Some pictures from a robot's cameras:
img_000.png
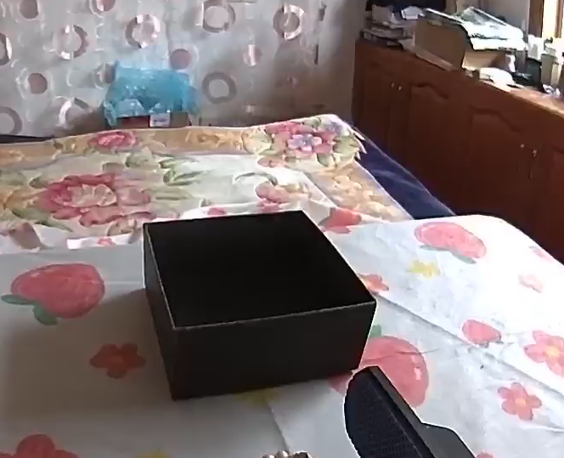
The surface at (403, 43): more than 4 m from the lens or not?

Nope

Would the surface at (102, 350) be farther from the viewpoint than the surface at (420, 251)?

Nope

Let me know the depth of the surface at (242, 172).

Somewhere near 1.35 m.

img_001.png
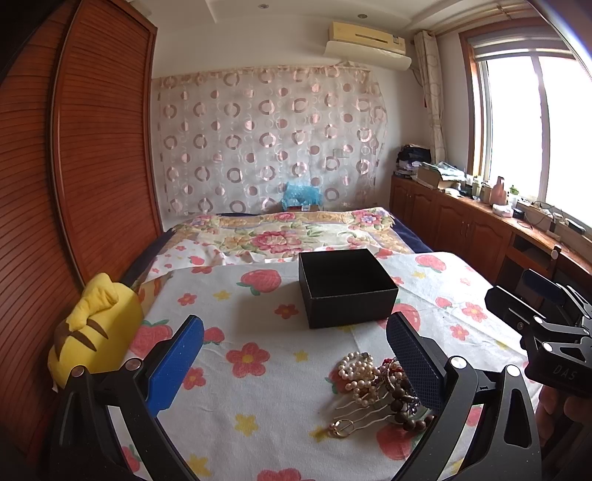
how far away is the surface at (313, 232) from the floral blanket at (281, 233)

They're about 0.19 m apart.

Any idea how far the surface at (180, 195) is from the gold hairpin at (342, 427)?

roughly 2.34 m

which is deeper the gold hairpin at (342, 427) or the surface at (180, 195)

The surface at (180, 195) is more distant.

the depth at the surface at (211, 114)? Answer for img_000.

Roughly 2.25 m from the viewpoint.

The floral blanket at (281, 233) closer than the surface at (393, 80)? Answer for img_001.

Yep

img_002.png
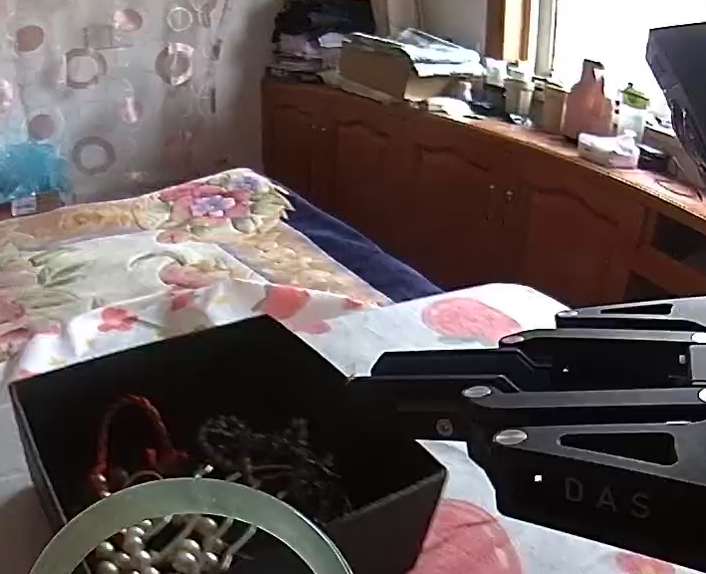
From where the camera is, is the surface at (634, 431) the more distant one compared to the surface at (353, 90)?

Nope

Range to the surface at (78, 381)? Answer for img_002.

Its depth is about 0.24 m.

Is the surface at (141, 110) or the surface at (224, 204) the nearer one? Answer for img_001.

The surface at (141, 110) is closer to the camera.

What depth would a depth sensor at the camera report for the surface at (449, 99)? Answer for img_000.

The surface at (449, 99) sits about 1.86 m away.

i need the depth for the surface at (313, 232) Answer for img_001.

Maybe 1.32 m.

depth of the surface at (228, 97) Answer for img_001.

Close to 1.69 m.

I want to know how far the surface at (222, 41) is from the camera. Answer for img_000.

The camera is 2.15 m from the surface at (222, 41).

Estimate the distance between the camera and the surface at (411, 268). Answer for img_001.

Roughly 0.45 m.

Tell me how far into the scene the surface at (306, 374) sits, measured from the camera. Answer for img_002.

About 0.27 m from the camera.

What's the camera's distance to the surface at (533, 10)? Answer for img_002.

1.93 m from the camera.

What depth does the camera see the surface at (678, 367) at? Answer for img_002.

It's about 0.16 m away.

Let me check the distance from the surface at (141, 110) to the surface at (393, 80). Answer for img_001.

Estimated: 2.31 m.

